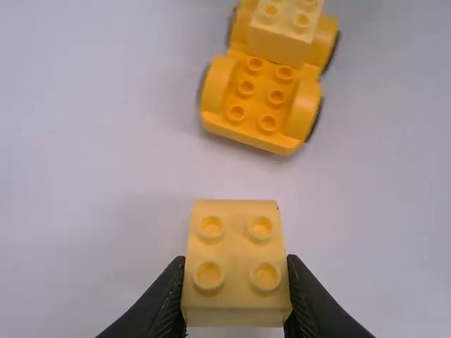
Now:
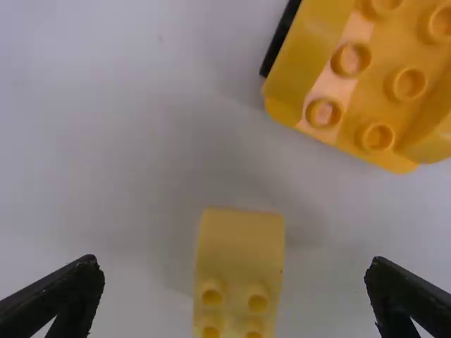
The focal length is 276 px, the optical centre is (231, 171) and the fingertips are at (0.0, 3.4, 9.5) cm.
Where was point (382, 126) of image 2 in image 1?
[269, 116]
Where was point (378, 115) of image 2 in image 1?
[265, 112]
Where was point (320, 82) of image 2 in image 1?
[230, 100]
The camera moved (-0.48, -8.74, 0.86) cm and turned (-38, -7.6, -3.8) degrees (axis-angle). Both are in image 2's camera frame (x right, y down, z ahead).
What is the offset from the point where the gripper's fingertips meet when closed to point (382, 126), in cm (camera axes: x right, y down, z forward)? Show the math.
Same point in image 1: (269, 116)
Lens distortion: small
Corrected for the turn = (269, 116) rotated by (38, 7.6, 3.8) degrees = (353, -152)
Disparity in y = -152 - 126 = -278 px
Pixels from centre = -152 - 171 = -323 px
Depth = (focal length * move down - pixels from centre * move ahead) / disparity = (276 * (-8.74) - (-323) * 0.86) / (-278) = (-2412.24 - (-277.78)) / (-278) = -2134.46 / (-278) = 7.7 cm
Right of the camera = (x - centre x) * depth / focal length = (382 - 231) * 7.7 / 276 = 4.2 cm
Down from the camera = (y - centre y) * depth / focal length = (126 - 171) * 7.7 / 276 = -1.3 cm
Offset = (right, down, depth) - fingertips = (4.2, -1.3, 7.7) - (0.0, 3.4, 9.5) = (4.2, -4.7, -1.8) cm
Between the fingers? no
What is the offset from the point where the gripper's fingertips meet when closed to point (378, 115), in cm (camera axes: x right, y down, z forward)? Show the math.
Same point in image 1: (265, 112)
Lens distortion: small
Corrected for the turn = (265, 112) rotated by (38, 7.6, 3.8) degrees = (348, -161)
Disparity in y = -161 - 115 = -276 px
Pixels from centre = -161 - 171 = -332 px
Depth = (focal length * move down - pixels from centre * move ahead) / disparity = (276 * (-8.74) - (-332) * 0.86) / (-276) = (-2412.24 - (-285.52)) / (-276) = -2126.72 / (-276) = 7.7 cm
Right of the camera = (x - centre x) * depth / focal length = (378 - 231) * 7.7 / 276 = 4.1 cm
Down from the camera = (y - centre y) * depth / focal length = (115 - 171) * 7.7 / 276 = -1.6 cm
Offset = (right, down, depth) - fingertips = (4.1, -1.6, 7.7) - (0.0, 3.4, 9.5) = (4.1, -5.0, -1.8) cm
Between the fingers? no
